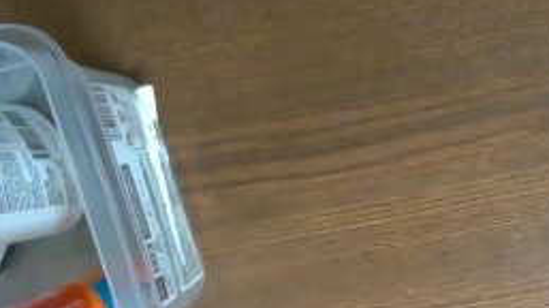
distance between the surface at (x=355, y=5) and the surface at (x=325, y=54) (m)	0.027
proximity winner the surface at (x=485, y=221) vs the surface at (x=50, y=285)	surface at (x=485, y=221)
lens-to-surface at (x=255, y=58) distance (m)	0.334
